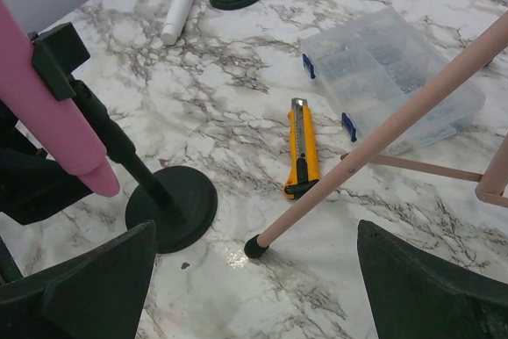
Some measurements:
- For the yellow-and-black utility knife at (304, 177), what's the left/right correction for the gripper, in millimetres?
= right 45
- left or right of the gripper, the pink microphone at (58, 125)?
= left
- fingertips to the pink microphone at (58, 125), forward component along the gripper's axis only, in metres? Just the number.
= 0.087
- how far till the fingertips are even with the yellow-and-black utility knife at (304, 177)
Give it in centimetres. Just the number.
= 16.5
